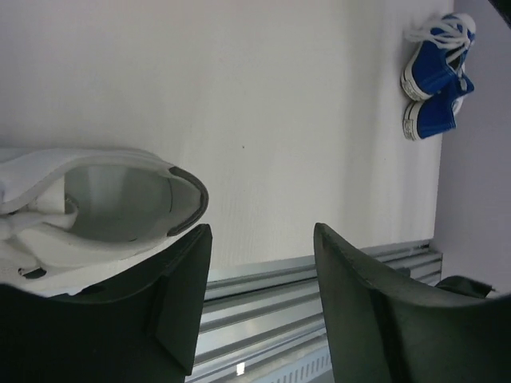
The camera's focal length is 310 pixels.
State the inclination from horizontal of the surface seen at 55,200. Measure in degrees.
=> 26
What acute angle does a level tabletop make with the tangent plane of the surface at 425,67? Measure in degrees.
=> 89
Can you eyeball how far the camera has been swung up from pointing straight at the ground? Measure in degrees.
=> 42
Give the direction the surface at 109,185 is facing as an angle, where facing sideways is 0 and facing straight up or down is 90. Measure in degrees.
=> 85
